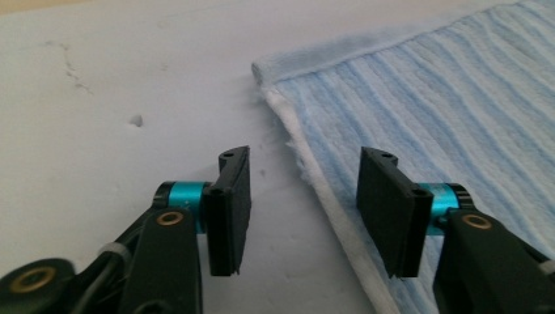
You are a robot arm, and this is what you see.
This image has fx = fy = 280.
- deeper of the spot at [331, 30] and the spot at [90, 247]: The spot at [331, 30].
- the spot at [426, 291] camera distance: 8.9 centimeters.
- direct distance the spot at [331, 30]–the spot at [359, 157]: 8.4 centimeters.
